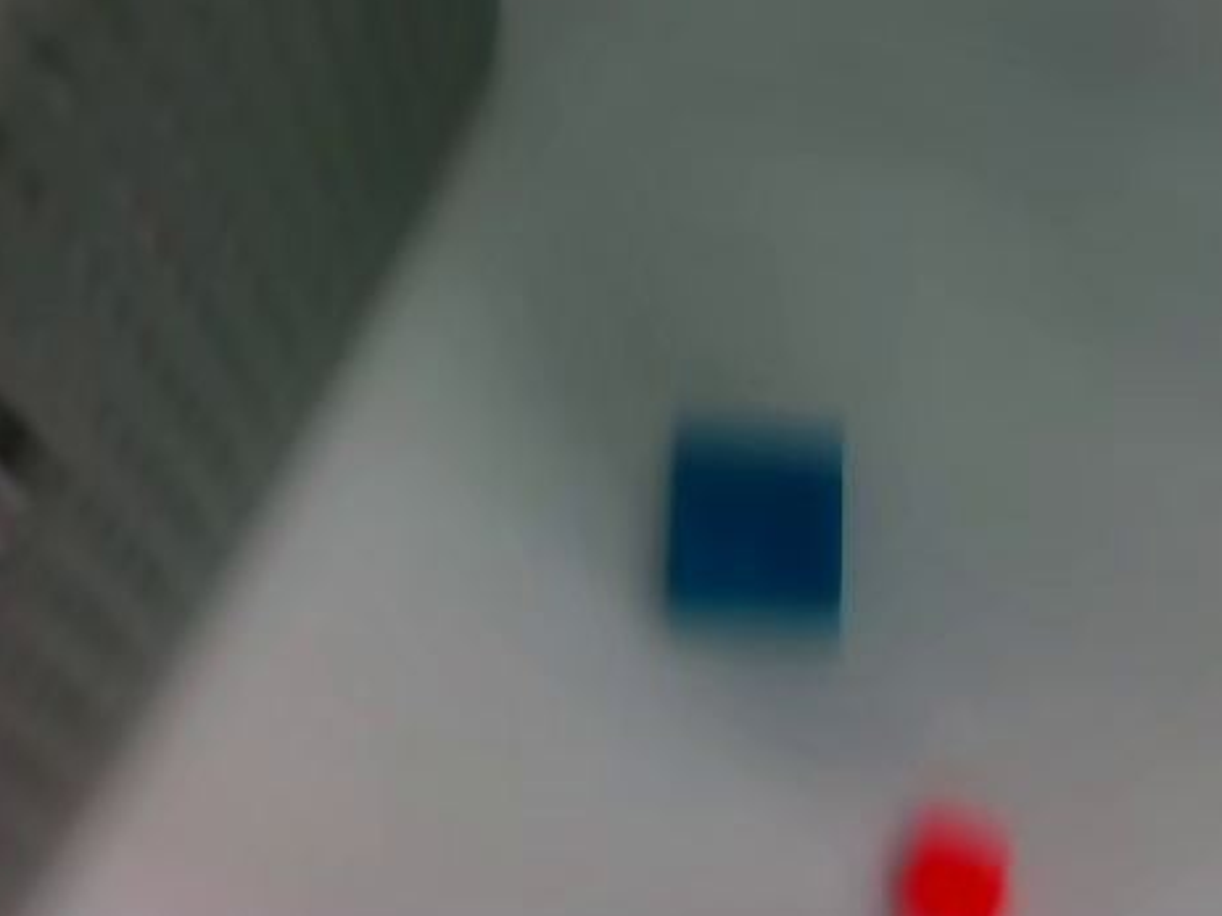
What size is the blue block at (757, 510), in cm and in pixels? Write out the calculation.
Actual size: about 4.1 cm
Endpoints: (751, 625), (763, 424)
Size in pixels = sqrt((763 - 751)^2 + (625 - 424)^2) = 201 px
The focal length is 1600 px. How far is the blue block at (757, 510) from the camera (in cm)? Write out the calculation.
Depth = focal length * actual size / size in pixels = 1600 * 4.1 / 201 = 32.6 cm
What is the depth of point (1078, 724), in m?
0.301
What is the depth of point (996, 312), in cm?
33.2
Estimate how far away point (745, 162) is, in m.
0.342
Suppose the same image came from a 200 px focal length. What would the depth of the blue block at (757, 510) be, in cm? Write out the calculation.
Depth = focal length * actual size / size in pixels = 200 * 4.1 / 201 = 4.1 cm
